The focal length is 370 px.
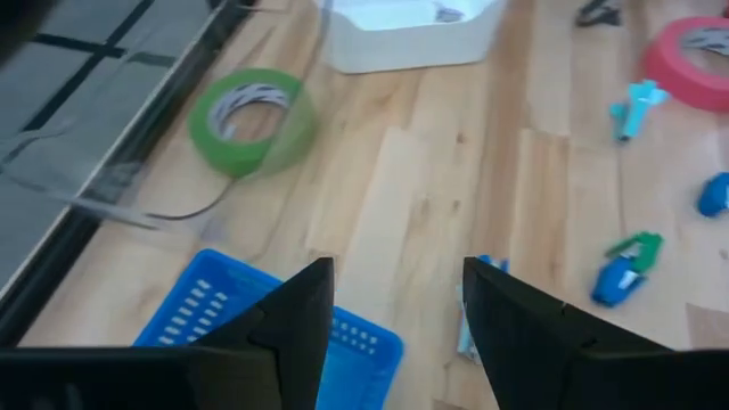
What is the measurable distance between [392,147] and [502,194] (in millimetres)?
112

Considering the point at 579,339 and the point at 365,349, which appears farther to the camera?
the point at 365,349

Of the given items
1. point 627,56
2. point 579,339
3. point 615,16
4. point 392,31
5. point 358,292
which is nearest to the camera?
point 579,339

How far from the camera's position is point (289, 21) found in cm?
46.6

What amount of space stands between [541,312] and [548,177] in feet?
0.99

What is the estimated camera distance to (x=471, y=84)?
1.302 ft

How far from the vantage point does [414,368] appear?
0.26 m

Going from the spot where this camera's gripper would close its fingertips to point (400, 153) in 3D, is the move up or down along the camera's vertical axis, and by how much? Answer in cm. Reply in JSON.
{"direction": "up", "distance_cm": 7.3}

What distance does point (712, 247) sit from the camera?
0.975 feet

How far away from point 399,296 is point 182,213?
0.21 meters

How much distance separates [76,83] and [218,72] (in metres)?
1.70

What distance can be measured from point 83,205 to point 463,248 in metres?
0.33

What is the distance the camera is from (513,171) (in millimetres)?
341

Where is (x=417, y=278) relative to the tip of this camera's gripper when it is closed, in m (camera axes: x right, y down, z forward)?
(0.030, 0.037, 0.186)

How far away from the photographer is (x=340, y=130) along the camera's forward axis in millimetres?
374

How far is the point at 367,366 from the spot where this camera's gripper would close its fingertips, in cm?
17.9

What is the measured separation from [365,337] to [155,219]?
0.22m

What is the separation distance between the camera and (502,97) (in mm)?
386

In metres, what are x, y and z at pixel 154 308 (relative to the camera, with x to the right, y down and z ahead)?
(-0.168, 0.079, 0.290)

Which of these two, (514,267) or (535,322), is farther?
(514,267)

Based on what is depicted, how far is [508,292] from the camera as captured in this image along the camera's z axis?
8.1 cm

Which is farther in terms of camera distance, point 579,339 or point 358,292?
point 358,292

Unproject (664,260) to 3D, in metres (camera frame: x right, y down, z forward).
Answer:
(0.240, 0.041, 0.294)

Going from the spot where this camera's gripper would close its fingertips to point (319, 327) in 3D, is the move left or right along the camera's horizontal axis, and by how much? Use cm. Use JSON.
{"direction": "left", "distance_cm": 2.1}

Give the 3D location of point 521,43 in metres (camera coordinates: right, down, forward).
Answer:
(0.179, -0.192, 0.425)

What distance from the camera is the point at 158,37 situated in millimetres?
1771

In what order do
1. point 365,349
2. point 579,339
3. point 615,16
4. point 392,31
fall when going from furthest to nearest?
point 615,16, point 392,31, point 365,349, point 579,339
